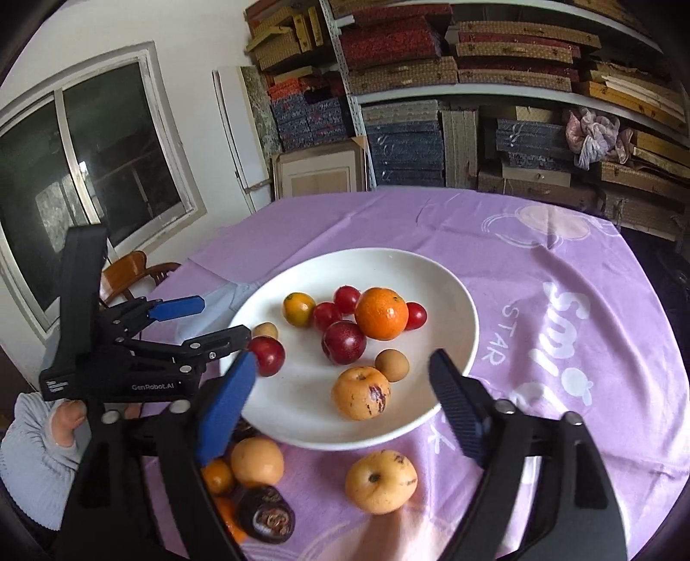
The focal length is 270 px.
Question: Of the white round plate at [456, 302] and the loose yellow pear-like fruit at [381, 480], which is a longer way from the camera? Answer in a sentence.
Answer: Of the white round plate at [456, 302] and the loose yellow pear-like fruit at [381, 480], the one farther from the camera is the white round plate.

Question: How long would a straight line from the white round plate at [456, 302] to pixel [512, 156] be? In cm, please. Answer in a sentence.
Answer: The white round plate at [456, 302] and pixel [512, 156] sit about 108.7cm from each other.

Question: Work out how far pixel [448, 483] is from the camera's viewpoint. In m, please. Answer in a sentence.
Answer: Looking through the camera, pixel [448, 483] is about 0.140m away.

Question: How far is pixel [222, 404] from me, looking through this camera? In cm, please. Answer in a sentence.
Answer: Measured from the camera, pixel [222, 404] is 7.6cm away.

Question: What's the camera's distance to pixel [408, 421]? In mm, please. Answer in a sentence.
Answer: Pixel [408, 421] sits 158mm from the camera.

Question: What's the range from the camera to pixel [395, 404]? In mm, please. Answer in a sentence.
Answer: The distance between the lens and pixel [395, 404] is 194mm.

